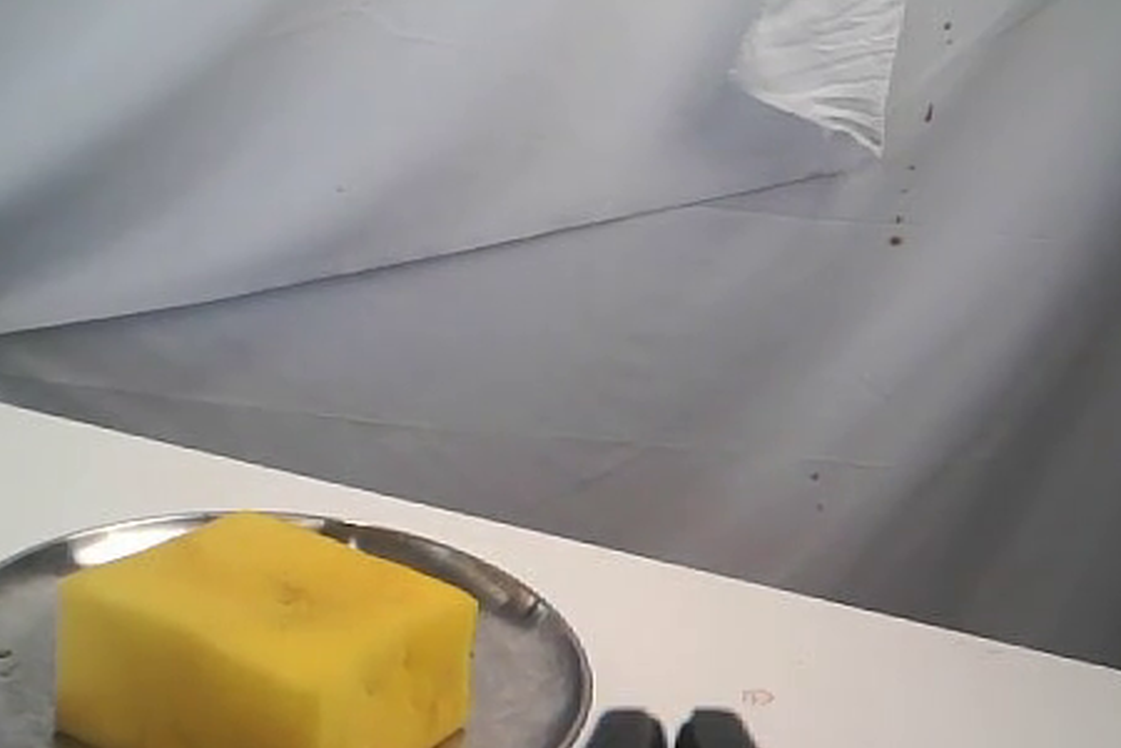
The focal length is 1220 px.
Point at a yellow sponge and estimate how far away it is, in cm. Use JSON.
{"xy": [270, 666], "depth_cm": 41.1}
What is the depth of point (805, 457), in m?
1.311
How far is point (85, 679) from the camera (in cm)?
44.5
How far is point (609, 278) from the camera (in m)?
1.232
